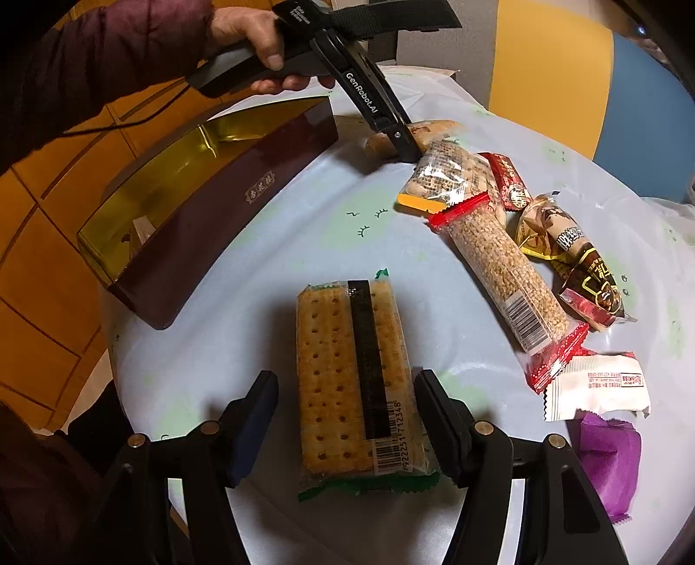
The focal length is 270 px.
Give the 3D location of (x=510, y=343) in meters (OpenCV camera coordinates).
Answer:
(0.088, 0.022, 0.122)

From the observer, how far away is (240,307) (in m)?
0.158

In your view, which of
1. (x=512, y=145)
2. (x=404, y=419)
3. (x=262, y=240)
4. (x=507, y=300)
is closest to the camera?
(x=404, y=419)

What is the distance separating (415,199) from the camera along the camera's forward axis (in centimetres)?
16.4

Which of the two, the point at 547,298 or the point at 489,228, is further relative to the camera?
the point at 489,228

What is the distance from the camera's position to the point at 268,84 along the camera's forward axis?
0.156 meters

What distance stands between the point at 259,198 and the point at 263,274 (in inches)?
3.02

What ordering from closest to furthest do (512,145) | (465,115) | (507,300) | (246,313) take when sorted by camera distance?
1. (507,300)
2. (246,313)
3. (512,145)
4. (465,115)

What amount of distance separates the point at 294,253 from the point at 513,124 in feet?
1.181

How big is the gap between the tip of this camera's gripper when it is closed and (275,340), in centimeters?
4.5

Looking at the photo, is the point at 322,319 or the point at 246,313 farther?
the point at 246,313

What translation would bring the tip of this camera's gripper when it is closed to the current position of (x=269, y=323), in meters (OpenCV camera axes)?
(-0.045, -0.025, 0.020)

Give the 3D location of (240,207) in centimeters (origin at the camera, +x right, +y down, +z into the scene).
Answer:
(-8.1, -7.4, 18.7)

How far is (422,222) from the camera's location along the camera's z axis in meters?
0.173

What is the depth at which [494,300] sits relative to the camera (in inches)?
5.17

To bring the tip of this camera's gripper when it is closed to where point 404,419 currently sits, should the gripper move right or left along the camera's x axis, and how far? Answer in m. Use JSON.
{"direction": "right", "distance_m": 0.022}

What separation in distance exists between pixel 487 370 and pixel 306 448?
3.64 inches

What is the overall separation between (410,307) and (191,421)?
140 mm

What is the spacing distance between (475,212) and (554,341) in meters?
0.087

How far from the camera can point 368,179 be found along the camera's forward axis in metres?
0.207

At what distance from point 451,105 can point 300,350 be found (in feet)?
1.284

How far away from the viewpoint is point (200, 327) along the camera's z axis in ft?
0.515

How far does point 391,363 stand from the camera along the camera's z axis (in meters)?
0.109

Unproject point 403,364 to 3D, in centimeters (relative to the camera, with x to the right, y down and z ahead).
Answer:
(2.4, 2.6, 10.9)

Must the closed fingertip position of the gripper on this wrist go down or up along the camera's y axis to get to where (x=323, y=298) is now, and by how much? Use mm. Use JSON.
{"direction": "up", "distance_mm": 39}

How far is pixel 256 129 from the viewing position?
307 millimetres
